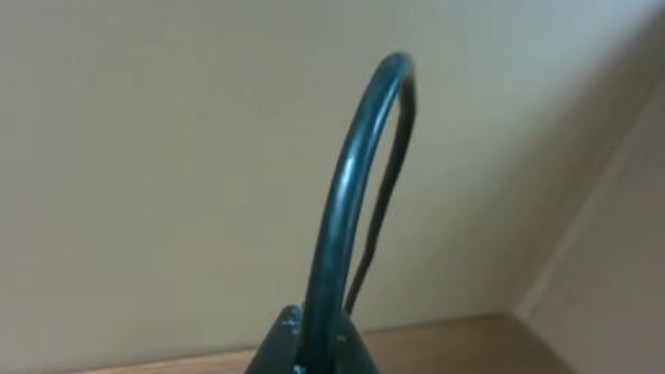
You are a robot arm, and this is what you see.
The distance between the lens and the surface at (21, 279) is 47 cm.
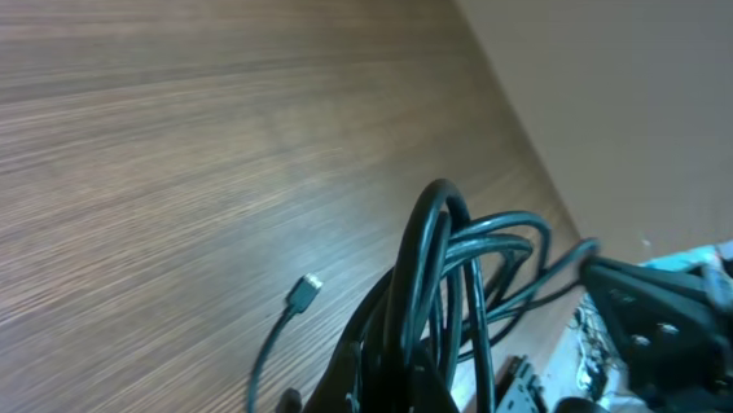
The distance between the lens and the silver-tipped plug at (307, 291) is 43 cm.
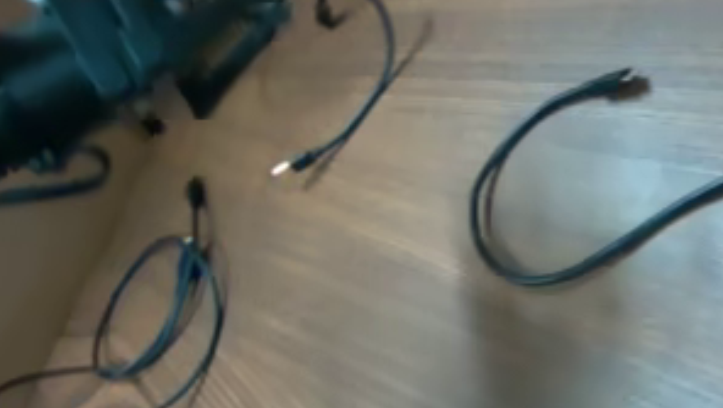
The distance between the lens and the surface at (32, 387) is 88 cm.
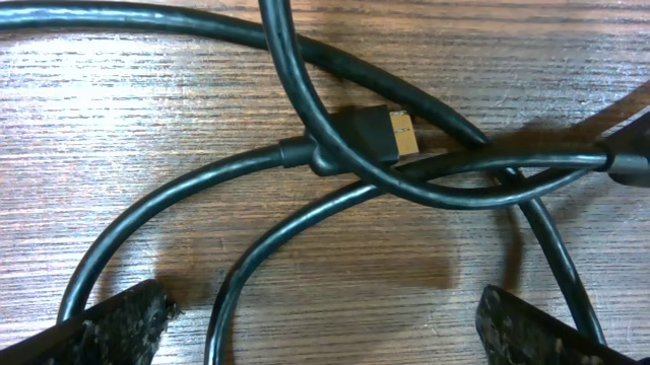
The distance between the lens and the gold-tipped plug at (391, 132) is 8 cm.
